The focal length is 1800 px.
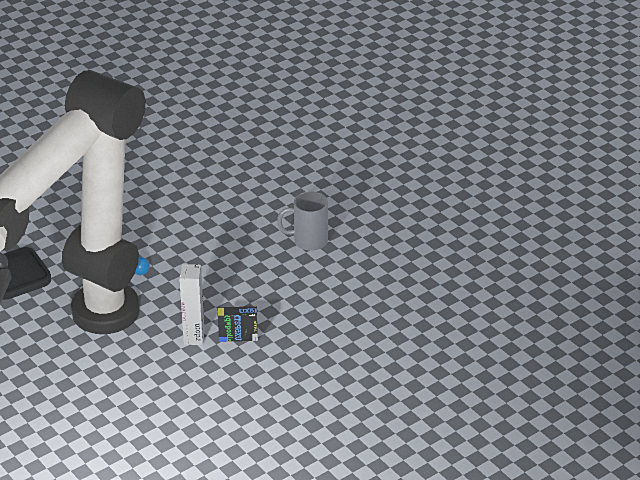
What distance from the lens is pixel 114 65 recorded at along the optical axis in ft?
14.930

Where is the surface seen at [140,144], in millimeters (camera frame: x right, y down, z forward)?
(-427, -227, 4281)

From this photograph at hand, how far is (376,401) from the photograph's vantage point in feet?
11.768

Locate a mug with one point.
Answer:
[308, 220]

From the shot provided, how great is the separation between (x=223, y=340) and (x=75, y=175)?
0.689m

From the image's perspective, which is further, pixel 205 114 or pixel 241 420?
pixel 205 114

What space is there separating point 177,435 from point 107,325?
0.338 meters

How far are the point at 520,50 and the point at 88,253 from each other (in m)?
1.456

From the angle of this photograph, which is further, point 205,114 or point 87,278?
point 205,114

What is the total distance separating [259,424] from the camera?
353.7cm

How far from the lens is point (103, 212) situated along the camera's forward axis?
3605 millimetres

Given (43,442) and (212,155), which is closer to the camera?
(43,442)

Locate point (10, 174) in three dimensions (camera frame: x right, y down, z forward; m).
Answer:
(-0.604, -0.128, 3.513)

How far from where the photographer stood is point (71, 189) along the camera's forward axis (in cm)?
414.2

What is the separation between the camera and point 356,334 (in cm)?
374.5

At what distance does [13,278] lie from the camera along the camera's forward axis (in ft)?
12.749

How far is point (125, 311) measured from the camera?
12.305ft

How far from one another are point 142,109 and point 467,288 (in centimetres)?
82.2
